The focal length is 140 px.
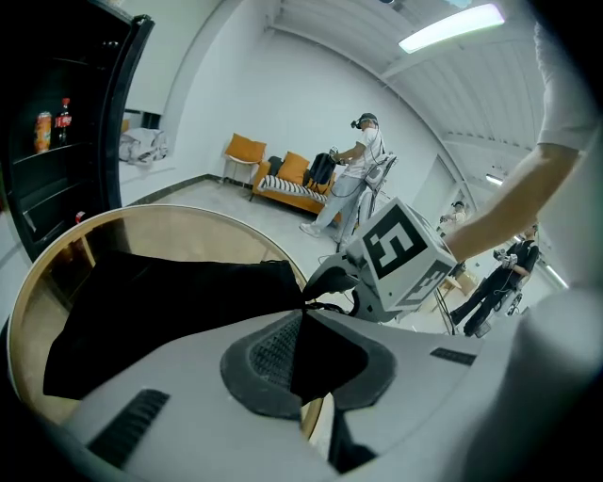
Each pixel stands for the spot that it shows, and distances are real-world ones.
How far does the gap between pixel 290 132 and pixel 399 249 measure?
2497 mm

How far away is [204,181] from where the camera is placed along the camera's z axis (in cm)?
181.5

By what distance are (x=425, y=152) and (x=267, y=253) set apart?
3900 millimetres

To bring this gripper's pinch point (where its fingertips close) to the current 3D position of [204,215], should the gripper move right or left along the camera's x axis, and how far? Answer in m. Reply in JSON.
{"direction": "left", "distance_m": 0.295}

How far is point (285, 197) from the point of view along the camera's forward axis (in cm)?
178.3

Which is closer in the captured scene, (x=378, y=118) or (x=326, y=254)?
(x=326, y=254)

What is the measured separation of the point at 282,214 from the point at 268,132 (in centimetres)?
135.1

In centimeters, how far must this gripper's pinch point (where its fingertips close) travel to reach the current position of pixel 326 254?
133.1

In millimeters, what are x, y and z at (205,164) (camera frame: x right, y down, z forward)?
(-1449, -1133, 1729)

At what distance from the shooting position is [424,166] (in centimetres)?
242.9

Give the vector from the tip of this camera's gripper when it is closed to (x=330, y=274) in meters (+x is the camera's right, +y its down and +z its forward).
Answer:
(0.035, 0.001, 0.110)

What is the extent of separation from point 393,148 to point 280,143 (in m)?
2.112

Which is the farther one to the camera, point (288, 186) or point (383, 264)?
point (288, 186)

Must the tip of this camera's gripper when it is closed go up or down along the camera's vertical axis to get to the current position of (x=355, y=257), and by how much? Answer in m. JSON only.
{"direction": "up", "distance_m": 0.035}

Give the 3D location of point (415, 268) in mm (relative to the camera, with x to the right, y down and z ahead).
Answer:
(81, 21, 87)

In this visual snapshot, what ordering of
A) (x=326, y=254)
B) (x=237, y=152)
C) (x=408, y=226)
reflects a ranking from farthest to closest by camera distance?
(x=237, y=152) → (x=326, y=254) → (x=408, y=226)

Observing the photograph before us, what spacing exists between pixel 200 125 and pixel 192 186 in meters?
0.761

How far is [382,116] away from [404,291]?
124.41 inches

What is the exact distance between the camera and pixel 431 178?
2.615 m

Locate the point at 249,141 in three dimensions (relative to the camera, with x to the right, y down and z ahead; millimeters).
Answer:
(-788, -1440, 1760)

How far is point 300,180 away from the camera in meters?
2.036

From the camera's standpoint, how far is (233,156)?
1.706 m

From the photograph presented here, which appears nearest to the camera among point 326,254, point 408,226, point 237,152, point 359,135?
point 408,226

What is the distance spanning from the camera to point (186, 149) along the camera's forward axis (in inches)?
44.16

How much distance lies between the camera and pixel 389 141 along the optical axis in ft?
6.948

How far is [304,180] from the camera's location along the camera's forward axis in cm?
212.7

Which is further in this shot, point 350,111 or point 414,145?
point 414,145
